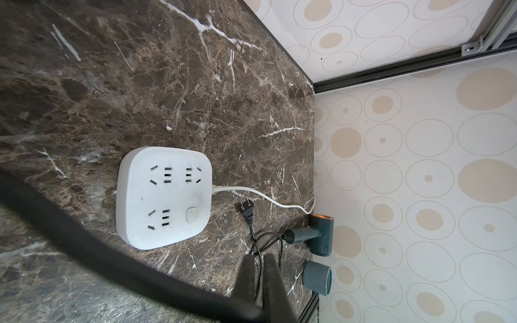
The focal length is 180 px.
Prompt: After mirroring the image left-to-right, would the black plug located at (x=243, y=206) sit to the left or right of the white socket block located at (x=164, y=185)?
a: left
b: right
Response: a

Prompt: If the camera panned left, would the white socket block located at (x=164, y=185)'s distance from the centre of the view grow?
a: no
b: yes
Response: a

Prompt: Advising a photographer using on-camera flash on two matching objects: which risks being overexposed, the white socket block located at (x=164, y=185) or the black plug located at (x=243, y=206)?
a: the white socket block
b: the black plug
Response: a

